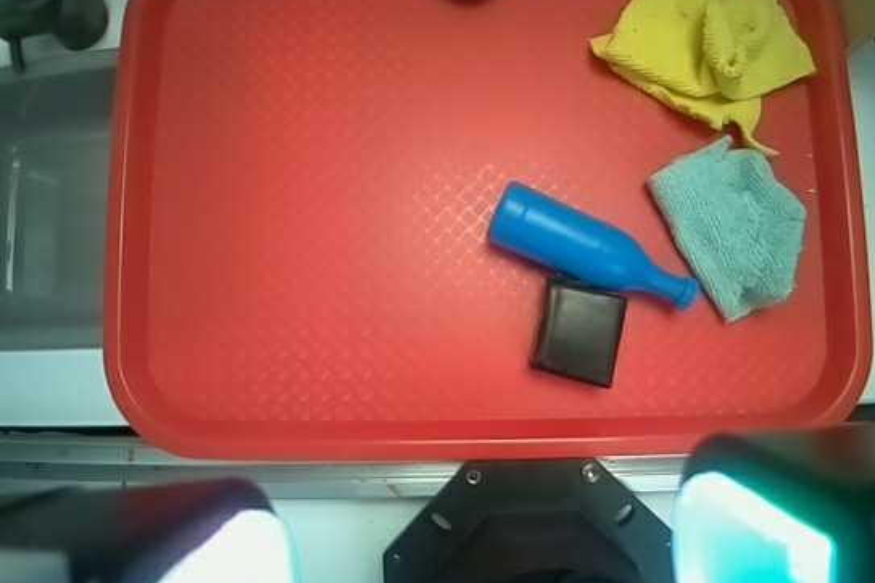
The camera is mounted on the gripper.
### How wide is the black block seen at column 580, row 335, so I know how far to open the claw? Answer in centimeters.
4.2 cm

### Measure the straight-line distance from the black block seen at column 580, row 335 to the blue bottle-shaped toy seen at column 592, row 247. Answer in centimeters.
4.6 cm

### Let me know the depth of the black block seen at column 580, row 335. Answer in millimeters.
275 mm

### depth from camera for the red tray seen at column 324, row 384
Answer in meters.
0.285 m

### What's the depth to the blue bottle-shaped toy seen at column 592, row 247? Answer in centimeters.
26.6 cm

